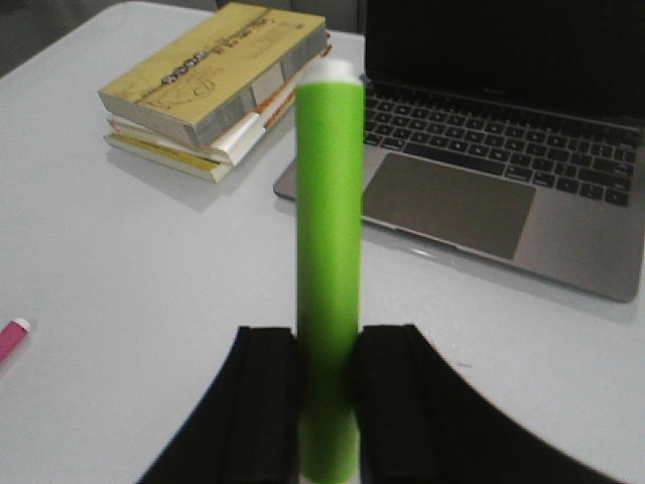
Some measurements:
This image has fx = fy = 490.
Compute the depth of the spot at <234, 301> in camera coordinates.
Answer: 0.397 m
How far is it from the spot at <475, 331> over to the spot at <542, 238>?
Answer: 0.100 m
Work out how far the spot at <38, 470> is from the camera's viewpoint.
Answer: 0.325 m
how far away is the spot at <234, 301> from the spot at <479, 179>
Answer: 0.240 m
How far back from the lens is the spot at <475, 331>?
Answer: 0.357 m
